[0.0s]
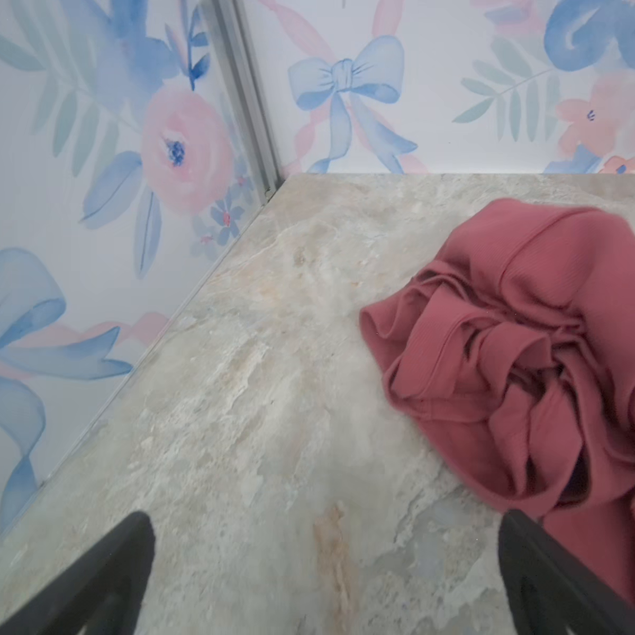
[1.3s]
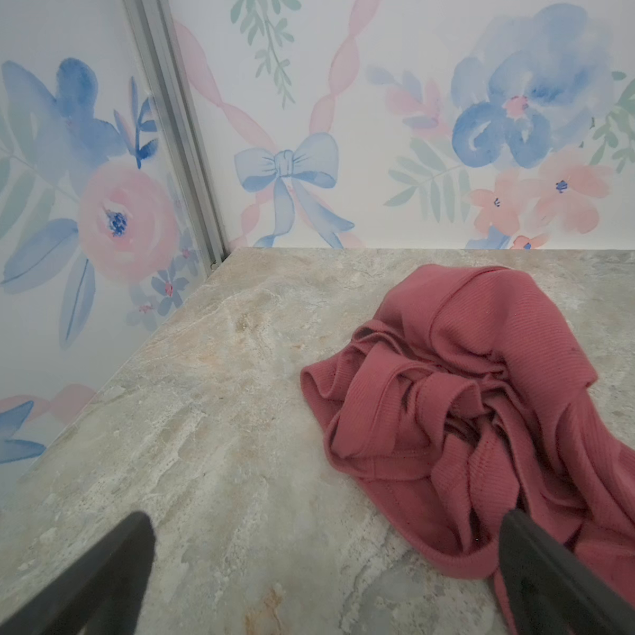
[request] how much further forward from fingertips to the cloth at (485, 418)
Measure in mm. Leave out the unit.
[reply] 86
